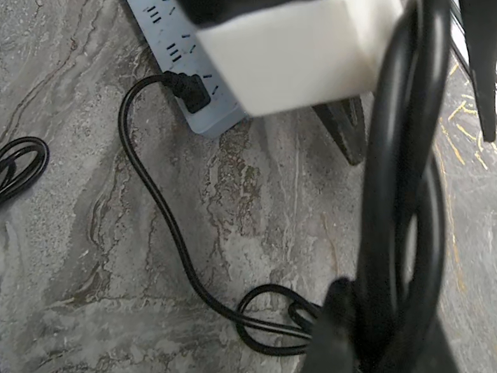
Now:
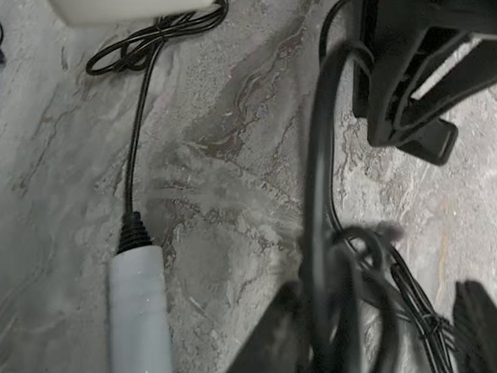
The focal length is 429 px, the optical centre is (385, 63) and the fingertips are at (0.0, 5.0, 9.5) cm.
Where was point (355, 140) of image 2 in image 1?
[221, 209]
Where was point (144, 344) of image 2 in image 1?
out of view
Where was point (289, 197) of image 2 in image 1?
[175, 299]
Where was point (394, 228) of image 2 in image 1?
[285, 270]
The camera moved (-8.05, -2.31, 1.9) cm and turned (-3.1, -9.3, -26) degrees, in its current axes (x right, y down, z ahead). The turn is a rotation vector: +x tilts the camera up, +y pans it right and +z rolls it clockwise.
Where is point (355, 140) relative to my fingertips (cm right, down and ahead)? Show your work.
Same point in image 1: (221, 209)
Lens distortion: small
Without the rotation = (221, 209) rotated by (3.1, 9.3, 26) degrees = (258, 112)
Parallax in x = 258 - 355 = -97 px
Pixels from centre = 258 - 385 = -127 px
Depth = (focal length · move right - pixels from centre · move ahead) / parallax = (429 · (-8.05) - (-127) · 1.9) / (-97) = (-3453.45 - (-241.3)) / (-97) = -3212.15 / (-97) = 33.1 cm
Right of the camera ≈ -2.3 cm
Down from the camera ≈ 5.6 cm
Offset = (right, down, depth) - fingertips = (-2.3, 5.6, 33.1) - (0.0, 5.0, 9.5) = (-2.3, 0.6, 23.6) cm
Would the fingertips close on that exact spot? no
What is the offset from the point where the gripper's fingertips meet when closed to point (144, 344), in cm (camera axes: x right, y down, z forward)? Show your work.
Same point in image 1: out of view, so can't triangulate
Estimated depth ≈ 27.4 cm
Right of the camera ≈ -15.4 cm
Down from the camera ≈ 16.9 cm
Offset = (right, down, depth) - fingertips = (-15.4, 16.9, 27.4) - (0.0, 5.0, 9.5) = (-15.4, 11.9, 17.9) cm
Would the fingertips close on that exact spot? no
